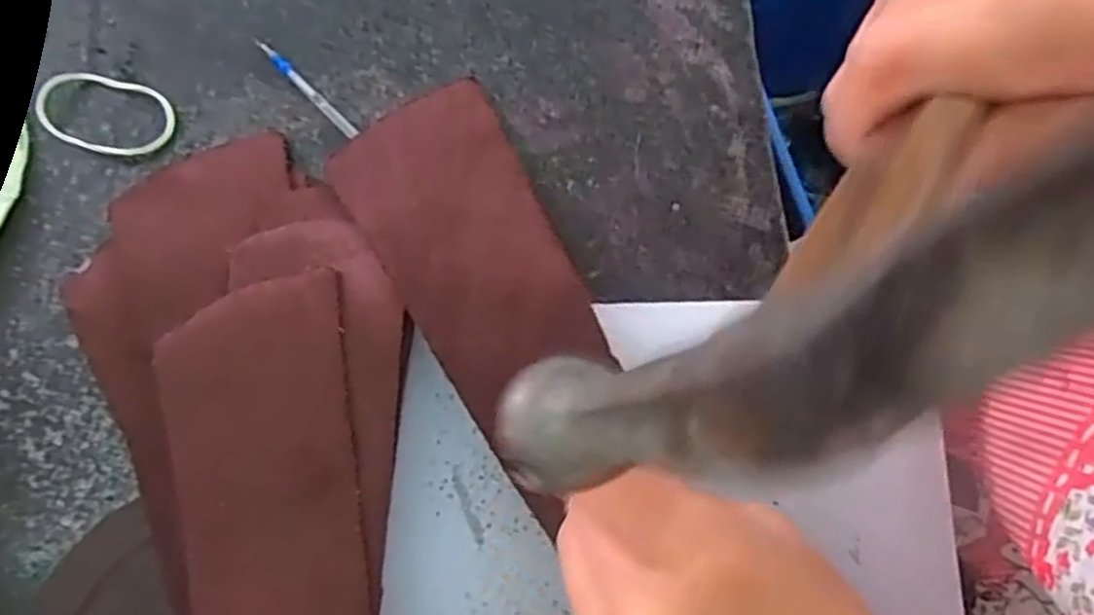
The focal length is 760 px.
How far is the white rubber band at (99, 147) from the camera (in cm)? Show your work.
Endpoints: (34, 99), (174, 132)
Physical span ~ 5.8 cm
Span in the image = sqrt((174 - 34)**2 + (132 - 99)**2) = 144 px
Depth = focal length * physical span / span in the image = 760 * 5.8 / 144 = 30.6 cm
